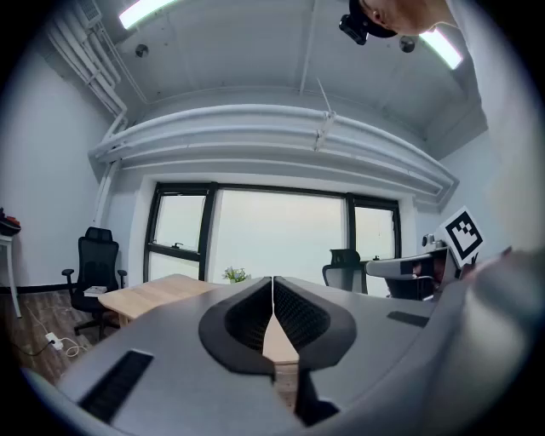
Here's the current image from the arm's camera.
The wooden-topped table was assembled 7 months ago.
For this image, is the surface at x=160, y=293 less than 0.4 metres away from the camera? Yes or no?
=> No.
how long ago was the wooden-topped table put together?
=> 7 months ago
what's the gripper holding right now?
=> It doesn't appear to be holding anything.
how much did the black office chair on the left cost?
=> Can't tell the chair's price from a photo.
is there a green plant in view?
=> Yes, a small one.
